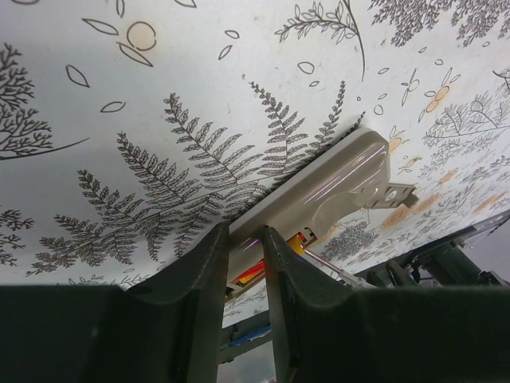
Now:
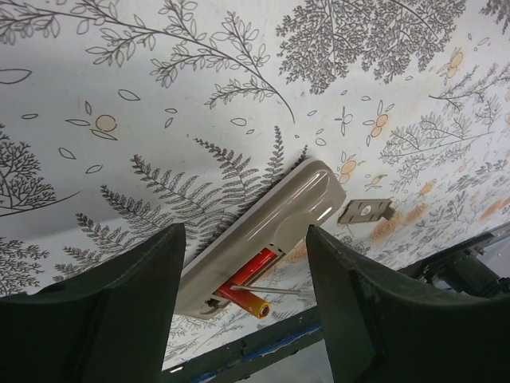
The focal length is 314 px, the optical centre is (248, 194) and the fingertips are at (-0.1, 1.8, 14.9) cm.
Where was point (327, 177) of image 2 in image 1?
[383, 152]
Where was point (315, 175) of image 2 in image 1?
[369, 149]
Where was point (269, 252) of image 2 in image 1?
[302, 236]
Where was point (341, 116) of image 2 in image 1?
[409, 80]
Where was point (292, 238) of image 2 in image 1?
[326, 222]
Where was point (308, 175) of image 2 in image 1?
[362, 147]
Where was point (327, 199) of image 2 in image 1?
[377, 179]
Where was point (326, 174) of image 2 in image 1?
[382, 148]
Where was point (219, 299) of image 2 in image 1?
[234, 288]
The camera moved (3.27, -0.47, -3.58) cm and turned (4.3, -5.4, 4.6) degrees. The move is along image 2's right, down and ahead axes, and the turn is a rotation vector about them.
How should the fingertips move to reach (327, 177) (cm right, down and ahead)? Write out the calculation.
In image 1: (383, 152)
Lens distortion: small
Without the rotation = (383, 152) rotated by (-4.3, 5.4, -4.6) degrees = (415, 162)
Shift in x = 415 − 327 = 88 px
Pixels from centre = 415 − 248 = 167 px
Depth = (focal length × move right − pixels from centre × move ahead) ÷ shift = (314 × 3.27 − 167 × (-3.58)) ÷ 88 = (1026.78 − (-597.86)) ÷ 88 = 1624.64 ÷ 88 = 18.5 cm
Right of the camera = (x − centre x) × depth ÷ focal length = (327 − 248) × 18.5 ÷ 314 = 4.7 cm
Down from the camera = (y − centre y) × depth ÷ focal length = (177 − 194) × 18.5 ÷ 314 = -1.0 cm
From the fingertips = (right, down, depth) − fingertips = (4.7, -1.0, 18.5) − (-0.1, 1.8, 14.9) = (4.8, -2.8, 3.6) cm
Between the fingers? no
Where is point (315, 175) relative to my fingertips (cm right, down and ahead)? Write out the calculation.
In image 1: (369, 149)
Lens distortion: small
Without the rotation = (369, 149) rotated by (-4.3, 5.4, -4.6) degrees = (400, 160)
Shift in x = 400 − 315 = 85 px
Pixels from centre = 400 − 248 = 152 px
Depth = (focal length × move right − pixels from centre × move ahead) ÷ shift = (314 × 3.27 − 152 × (-3.58)) ÷ 85 = (1026.78 − (-544.16)) ÷ 85 = 1570.94 ÷ 85 = 18.5 cm
Right of the camera = (x − centre x) × depth ÷ focal length = (315 − 248) × 18.5 ÷ 314 = 3.9 cm
Down from the camera = (y − centre y) × depth ÷ focal length = (175 − 194) × 18.5 ÷ 314 = -1.1 cm
From the fingertips = (right, down, depth) − fingertips = (3.9, -1.1, 18.5) − (-0.1, 1.8, 14.9) = (4.0, -2.9, 3.6) cm
Between the fingers? no
